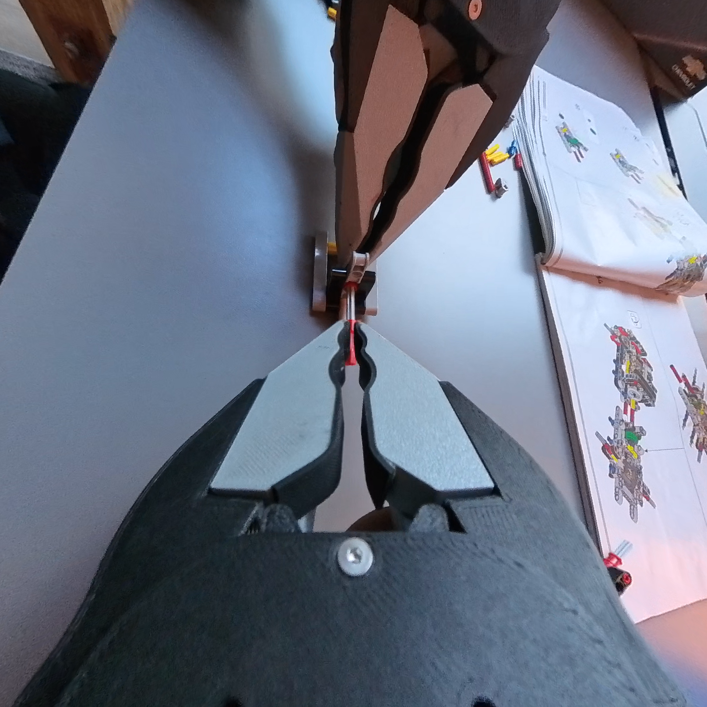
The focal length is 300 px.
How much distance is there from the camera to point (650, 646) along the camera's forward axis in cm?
19.7

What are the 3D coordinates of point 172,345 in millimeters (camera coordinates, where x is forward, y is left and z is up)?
(152, 93, 4)

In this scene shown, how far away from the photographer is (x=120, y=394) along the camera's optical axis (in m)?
0.140

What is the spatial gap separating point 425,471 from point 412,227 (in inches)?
7.89

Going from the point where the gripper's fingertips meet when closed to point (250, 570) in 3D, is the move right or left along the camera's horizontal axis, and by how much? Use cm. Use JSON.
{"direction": "left", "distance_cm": 1.6}

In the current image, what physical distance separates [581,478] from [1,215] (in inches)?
16.51

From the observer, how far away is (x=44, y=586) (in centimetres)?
11.6

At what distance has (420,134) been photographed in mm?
140

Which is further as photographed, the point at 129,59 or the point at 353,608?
the point at 129,59

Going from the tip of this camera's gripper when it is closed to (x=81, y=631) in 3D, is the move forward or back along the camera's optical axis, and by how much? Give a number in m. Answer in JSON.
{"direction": "back", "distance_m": 0.108}

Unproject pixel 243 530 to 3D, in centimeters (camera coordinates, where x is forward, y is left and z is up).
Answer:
(5.7, 2.1, -3.4)

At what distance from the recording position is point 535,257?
0.258 m

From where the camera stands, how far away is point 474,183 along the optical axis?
10.17 inches

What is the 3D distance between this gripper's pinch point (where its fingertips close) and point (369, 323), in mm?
41

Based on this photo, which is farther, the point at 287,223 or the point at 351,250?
the point at 287,223

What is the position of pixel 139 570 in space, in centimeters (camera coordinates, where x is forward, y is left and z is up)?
(5.1, 3.7, -3.8)

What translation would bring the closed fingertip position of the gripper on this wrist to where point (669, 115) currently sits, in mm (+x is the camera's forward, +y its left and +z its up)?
(278, -459, 332)

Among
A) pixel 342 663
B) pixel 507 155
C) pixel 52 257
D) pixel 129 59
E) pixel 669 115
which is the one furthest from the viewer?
pixel 669 115

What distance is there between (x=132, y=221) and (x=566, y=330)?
309mm

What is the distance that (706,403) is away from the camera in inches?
10.93

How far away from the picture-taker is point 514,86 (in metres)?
0.139

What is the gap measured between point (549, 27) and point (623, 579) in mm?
590

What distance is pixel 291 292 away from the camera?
0.180 metres

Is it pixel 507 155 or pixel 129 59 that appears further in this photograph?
pixel 507 155

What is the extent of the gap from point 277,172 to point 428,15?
0.381 ft

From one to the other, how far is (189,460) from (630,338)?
0.348 m

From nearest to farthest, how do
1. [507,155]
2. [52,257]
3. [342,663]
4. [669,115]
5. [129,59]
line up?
[342,663], [52,257], [129,59], [507,155], [669,115]
